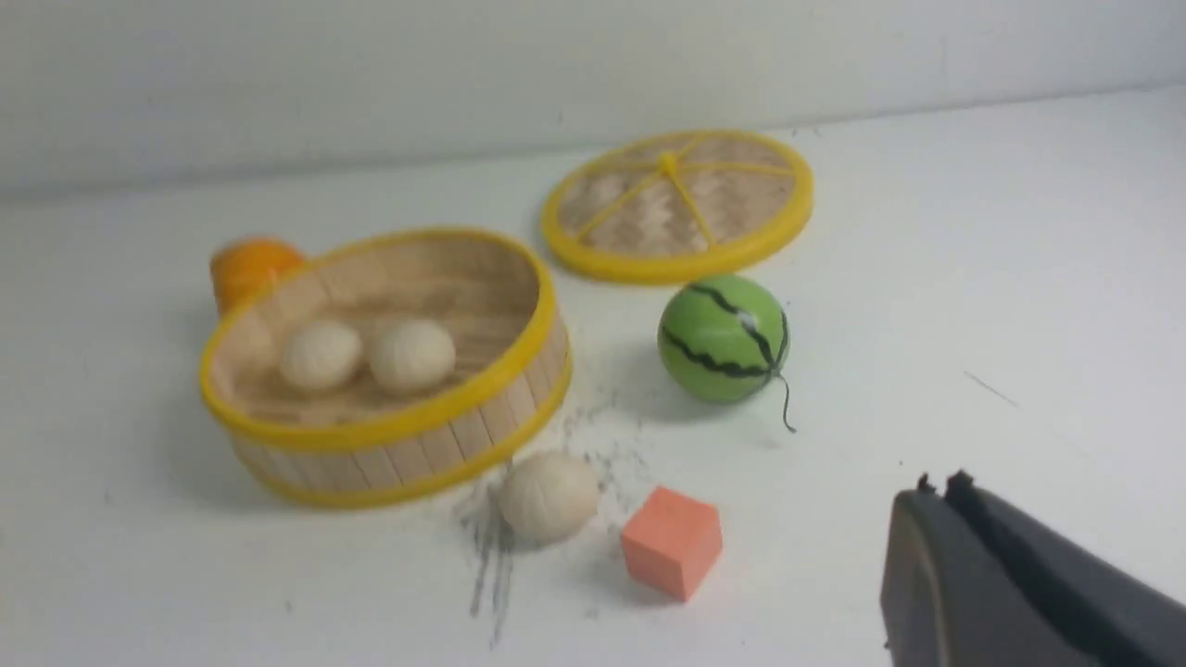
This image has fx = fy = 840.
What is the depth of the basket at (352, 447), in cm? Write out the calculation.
Actual size ~ 20.3 cm
Edge pixels: (218, 421), (560, 317)
Size in pixels = sqrt((560 - 218)**2 + (421 - 317)**2) = 357 px
Distance from the camera = focal length * actual size / size in pixels = 840 * 20.3 / 357 = 47.8 cm
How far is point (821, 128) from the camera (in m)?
0.755
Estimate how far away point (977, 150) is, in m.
0.670
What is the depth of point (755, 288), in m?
0.474
